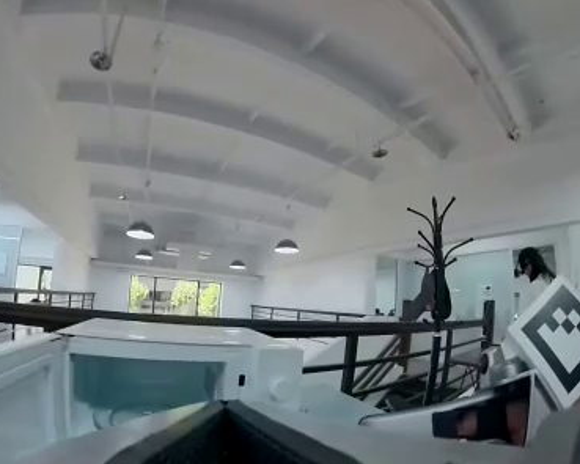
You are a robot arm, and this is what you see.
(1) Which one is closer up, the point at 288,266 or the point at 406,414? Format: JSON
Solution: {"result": "point at 406,414"}
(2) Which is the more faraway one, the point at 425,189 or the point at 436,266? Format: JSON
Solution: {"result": "point at 425,189"}
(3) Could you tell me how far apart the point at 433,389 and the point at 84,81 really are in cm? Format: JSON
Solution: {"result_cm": 467}
